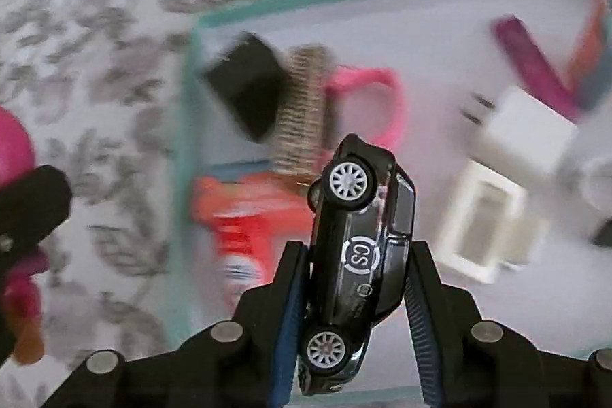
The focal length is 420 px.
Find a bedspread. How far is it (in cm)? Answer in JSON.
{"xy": [73, 33], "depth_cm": 32.9}
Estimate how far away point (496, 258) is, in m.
0.18
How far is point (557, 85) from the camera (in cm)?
22.6
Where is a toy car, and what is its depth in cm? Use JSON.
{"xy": [360, 199], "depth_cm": 10.4}
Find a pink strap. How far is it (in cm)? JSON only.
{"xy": [345, 79], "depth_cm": 23.9}
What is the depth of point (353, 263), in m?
0.10
